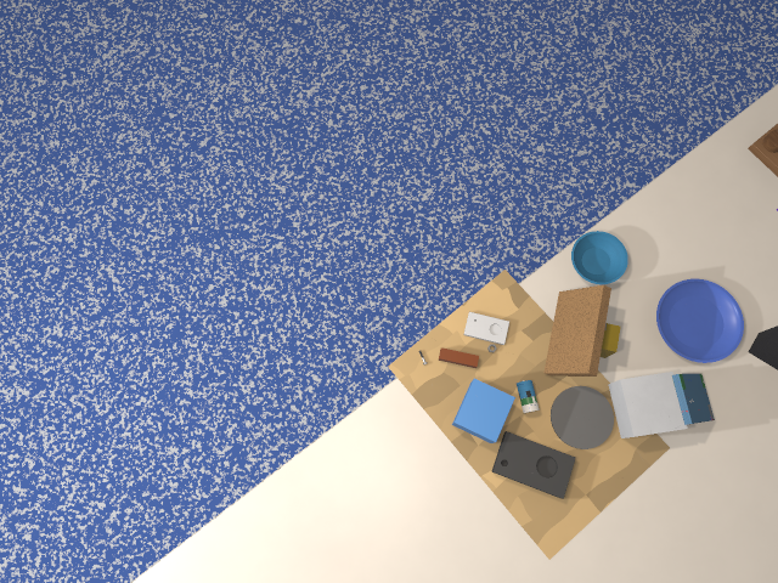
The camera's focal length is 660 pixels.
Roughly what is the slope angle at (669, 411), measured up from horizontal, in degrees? 0
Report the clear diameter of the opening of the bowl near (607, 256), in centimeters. 9
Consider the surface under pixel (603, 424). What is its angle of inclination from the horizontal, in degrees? 0
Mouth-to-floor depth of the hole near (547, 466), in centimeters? 1
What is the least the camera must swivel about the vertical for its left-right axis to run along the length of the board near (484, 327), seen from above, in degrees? 15
